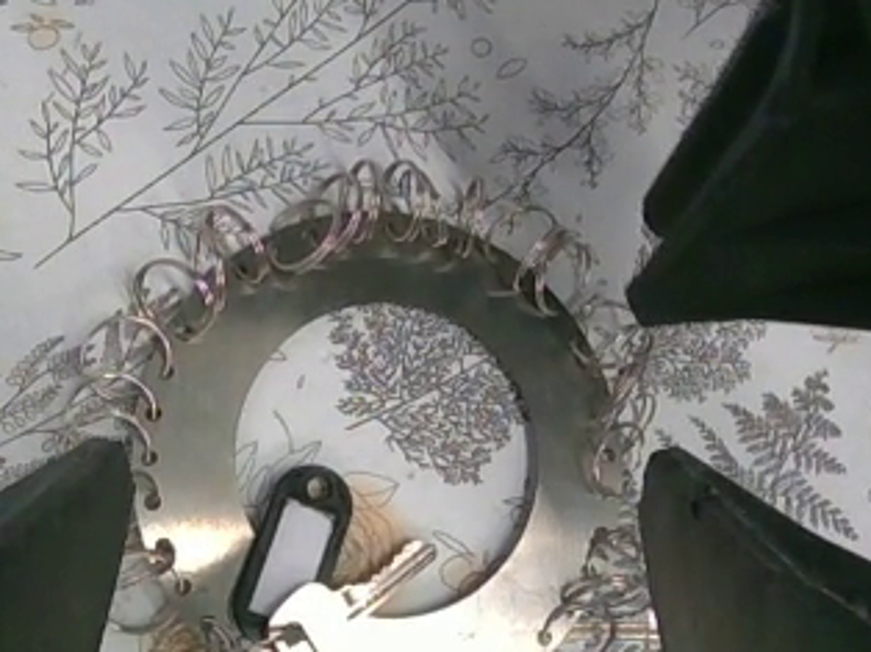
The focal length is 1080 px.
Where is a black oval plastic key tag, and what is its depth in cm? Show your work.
Pixel: (309, 511)
Opposite edges: (264, 633), (324, 469)
Size in the image = sqrt((324 - 264)^2 + (633 - 469)^2) = 175 px
Actual size: about 4.5 cm
Distance from the camera = focal length * actual size / size in the image = 1080 * 4.5 / 175 = 27.8 cm
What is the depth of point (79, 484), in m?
0.127
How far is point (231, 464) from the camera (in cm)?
28.7
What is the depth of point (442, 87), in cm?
32.3
